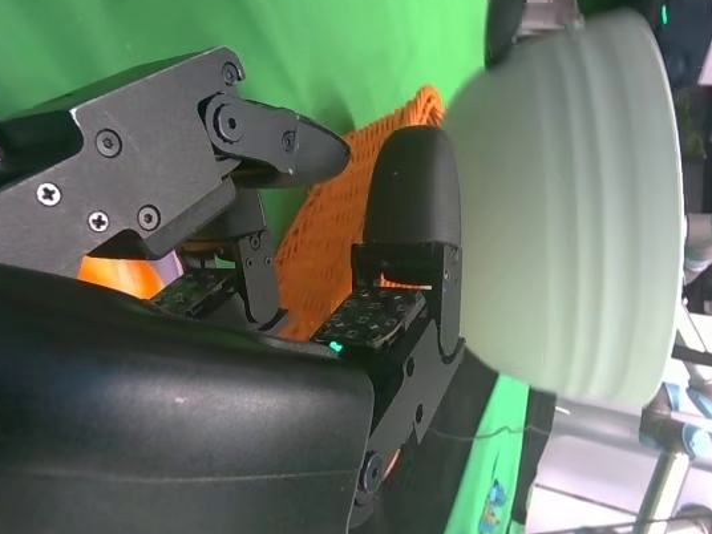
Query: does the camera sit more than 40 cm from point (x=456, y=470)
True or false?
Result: True.
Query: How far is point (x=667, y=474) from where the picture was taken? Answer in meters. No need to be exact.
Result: Roughly 1.22 m.
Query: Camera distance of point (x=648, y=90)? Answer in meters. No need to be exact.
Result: Roughly 0.19 m.
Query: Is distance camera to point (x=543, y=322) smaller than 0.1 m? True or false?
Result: False.
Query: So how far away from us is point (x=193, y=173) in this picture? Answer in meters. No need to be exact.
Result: Roughly 0.11 m.
